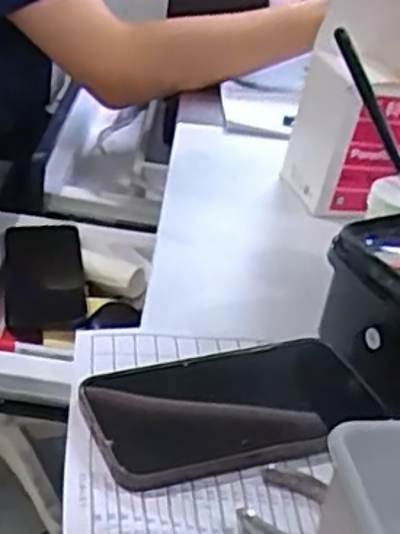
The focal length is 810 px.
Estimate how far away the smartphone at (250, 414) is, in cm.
45.1
